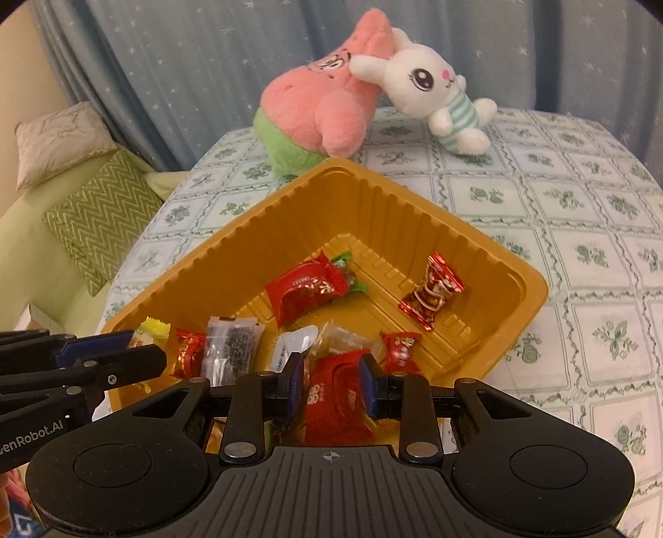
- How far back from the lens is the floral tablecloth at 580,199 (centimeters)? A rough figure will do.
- The depth is 27 cm.
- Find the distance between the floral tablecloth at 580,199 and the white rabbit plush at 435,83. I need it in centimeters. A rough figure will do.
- ~22 cm
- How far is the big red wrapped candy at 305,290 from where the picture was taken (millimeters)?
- Depth: 234 mm.
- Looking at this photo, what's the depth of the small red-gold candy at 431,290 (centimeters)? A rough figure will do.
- Around 21 cm.
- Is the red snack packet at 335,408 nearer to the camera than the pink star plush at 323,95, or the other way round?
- The red snack packet is nearer.
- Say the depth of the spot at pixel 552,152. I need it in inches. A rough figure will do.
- It's roughly 13 in from the lens.
